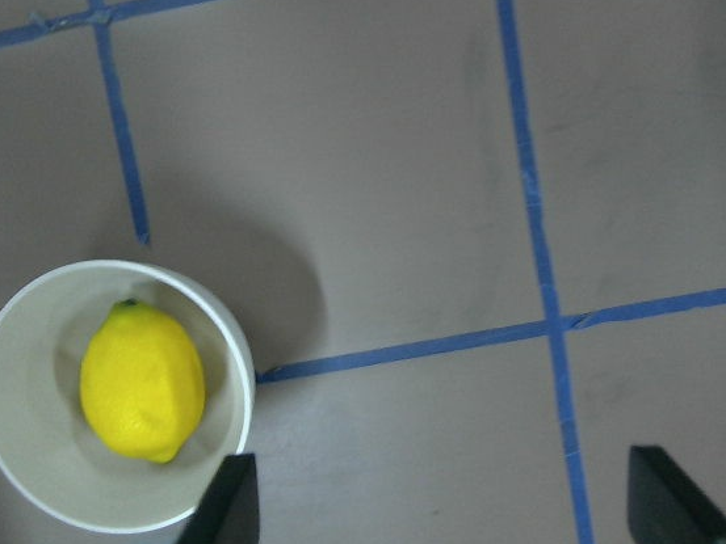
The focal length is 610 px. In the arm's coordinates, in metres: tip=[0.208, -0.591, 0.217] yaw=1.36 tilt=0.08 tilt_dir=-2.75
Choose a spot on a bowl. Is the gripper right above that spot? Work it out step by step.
Bowl: at (25, 429)
Where the gripper would land: (431, 319)
Gap right in the image ~ -0.232 m
Gap up in the image ~ -0.050 m
Image right, in the arm's axes = (cos(yaw), sin(yaw)) = (cos(1.36), sin(1.36)) = (0.209, 0.978)
Image up, in the arm's axes = (-sin(yaw), cos(yaw)) = (-0.978, 0.209)
Move = gap right * image right + gap up * image up = -0.232 * (0.209, 0.978) + (-0.050) * (-0.978, 0.209) = (0.000, -0.237) m
New position = tip + move = (0.208, -0.591) + (0.000, -0.237) = (0.208, -0.828) m
Length of the move = sqrt(0.000**2 + (-0.237)**2) = 0.237 m
Lined up (within 0.02 m)? 0.237 >= 0.02, so no
